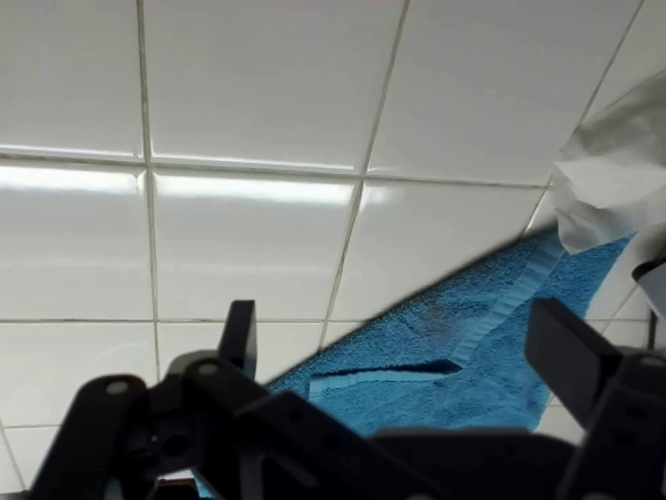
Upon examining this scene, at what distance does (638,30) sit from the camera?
0.252 m

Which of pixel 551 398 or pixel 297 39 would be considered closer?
pixel 297 39

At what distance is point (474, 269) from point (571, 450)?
24.1 cm

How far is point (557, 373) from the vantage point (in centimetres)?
14.6

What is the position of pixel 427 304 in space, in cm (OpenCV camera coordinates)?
(6.2, 3.6, 34.2)

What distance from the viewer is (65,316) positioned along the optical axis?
0.302 meters

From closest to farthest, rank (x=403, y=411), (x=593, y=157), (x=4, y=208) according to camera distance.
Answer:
(x=4, y=208) < (x=593, y=157) < (x=403, y=411)

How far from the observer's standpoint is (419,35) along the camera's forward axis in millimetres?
233

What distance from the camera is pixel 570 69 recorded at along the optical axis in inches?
10.16

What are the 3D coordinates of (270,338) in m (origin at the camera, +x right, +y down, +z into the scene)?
(-0.043, 0.061, 0.347)

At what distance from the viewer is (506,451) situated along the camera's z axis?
9.3cm

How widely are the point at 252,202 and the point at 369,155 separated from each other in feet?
0.221

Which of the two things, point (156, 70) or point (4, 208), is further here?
point (4, 208)

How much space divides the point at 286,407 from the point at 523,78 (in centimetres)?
22.3

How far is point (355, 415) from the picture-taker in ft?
1.392

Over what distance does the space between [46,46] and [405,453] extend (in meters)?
0.215

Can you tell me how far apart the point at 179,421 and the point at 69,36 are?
0.176 meters

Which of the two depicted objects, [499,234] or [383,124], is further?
[499,234]

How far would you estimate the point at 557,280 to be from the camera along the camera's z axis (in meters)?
0.345

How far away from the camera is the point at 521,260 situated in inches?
12.63

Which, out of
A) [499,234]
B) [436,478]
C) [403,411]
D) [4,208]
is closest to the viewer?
[436,478]

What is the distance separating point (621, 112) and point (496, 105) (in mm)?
70

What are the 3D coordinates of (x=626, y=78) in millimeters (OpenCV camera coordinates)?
(147, -86, 268)
